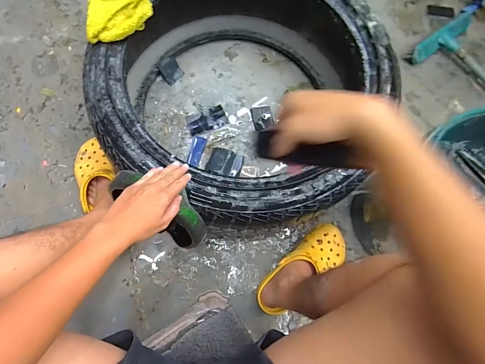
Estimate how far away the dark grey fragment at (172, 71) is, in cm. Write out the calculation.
Edge pixels: (162, 58), (176, 81)
Actual size ≈ 8.0 cm
Size in the image = sqrt((176 - 162)^2 + (81 - 58)^2) = 27 px
Focal length ≈ 290 px
Distance from the camera = focal length * actual size / size in the image = 290 * 8.0 / 27 = 85.9 cm
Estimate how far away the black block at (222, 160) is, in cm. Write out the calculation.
Edge pixels: (209, 158), (242, 166)
Actual size ≈ 9.4 cm
Size in the image = sqrt((242 - 209)^2 + (166 - 158)^2) = 34 px
Distance from the camera = focal length * actual size / size in the image = 290 * 9.4 / 34 = 80.2 cm
